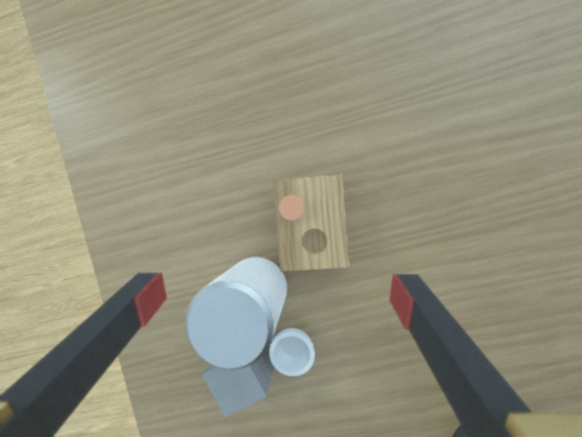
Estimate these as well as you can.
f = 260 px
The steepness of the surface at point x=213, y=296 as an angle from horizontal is 0 deg.
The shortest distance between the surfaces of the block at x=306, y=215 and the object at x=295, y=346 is 71 millimeters.
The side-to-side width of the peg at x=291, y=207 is 27 millimeters.
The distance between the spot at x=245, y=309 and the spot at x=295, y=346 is 142 millimeters.
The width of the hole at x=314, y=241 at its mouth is 28 millimeters.
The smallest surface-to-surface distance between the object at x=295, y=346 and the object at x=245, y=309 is 20 millimeters.
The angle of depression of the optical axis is 84 deg.
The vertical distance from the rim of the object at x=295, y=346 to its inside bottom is 20 millimeters.
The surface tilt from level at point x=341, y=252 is 0 deg.
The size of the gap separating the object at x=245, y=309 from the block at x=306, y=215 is 5 millimeters.
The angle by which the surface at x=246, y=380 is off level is 0 deg.
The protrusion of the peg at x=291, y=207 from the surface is 7 millimeters.
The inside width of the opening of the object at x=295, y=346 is 42 millimeters.
